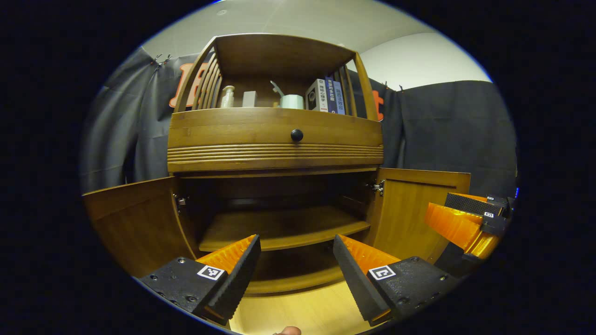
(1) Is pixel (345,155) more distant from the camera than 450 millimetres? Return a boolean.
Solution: false
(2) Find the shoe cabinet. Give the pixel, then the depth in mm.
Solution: (274,139), 266 millimetres
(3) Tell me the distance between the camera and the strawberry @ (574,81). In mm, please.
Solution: not in this picture
